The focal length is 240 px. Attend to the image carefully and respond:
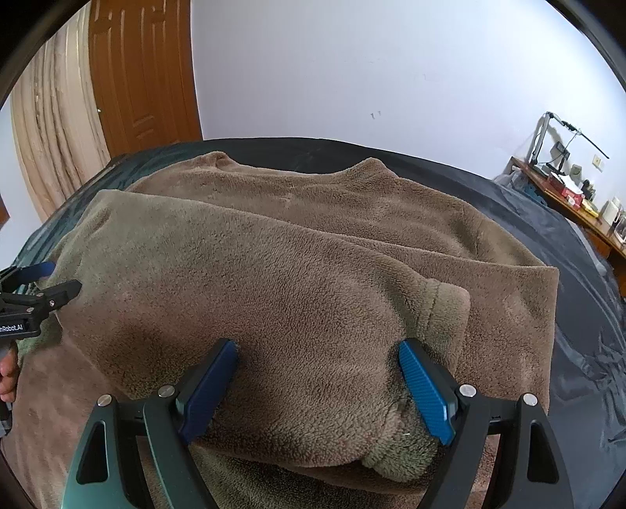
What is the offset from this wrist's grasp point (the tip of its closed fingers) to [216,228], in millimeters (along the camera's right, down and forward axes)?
(-68, -68, 18)

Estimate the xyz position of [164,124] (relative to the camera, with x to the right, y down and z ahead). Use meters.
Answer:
(-0.975, -0.963, 1.077)

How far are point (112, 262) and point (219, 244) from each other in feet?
0.297

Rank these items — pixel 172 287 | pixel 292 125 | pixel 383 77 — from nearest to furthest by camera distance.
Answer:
pixel 172 287, pixel 383 77, pixel 292 125

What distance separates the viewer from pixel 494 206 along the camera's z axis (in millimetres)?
260

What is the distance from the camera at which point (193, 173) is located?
0.237m

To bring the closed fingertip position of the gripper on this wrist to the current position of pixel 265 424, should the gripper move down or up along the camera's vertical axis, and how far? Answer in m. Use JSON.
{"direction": "down", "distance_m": 0.021}

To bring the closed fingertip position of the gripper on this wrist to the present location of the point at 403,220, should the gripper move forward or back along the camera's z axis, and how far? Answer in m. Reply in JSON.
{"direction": "forward", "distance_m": 0.070}

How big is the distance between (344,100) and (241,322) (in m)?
1.511

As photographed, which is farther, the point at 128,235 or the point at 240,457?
the point at 128,235

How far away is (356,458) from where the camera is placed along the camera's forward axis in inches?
2.90

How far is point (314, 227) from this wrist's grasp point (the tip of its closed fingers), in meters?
0.097

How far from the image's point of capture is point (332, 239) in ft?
0.460

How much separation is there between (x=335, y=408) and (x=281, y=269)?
0.075 m

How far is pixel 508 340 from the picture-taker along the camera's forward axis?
11.1cm

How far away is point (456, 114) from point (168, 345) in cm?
168.9

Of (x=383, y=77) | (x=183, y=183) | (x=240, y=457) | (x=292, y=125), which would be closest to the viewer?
(x=240, y=457)

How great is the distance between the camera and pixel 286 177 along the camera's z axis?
231 mm

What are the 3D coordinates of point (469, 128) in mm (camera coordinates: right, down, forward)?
(969, -938, 1098)

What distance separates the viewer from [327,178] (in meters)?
0.231

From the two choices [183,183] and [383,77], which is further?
[383,77]

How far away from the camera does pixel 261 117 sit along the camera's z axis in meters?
1.298

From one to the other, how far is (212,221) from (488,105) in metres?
1.716

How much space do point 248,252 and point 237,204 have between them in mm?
100

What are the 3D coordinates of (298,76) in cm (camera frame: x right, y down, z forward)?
(-11.1, -118.0, 106.4)

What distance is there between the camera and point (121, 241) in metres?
0.144

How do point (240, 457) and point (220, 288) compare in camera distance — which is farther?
point (220, 288)
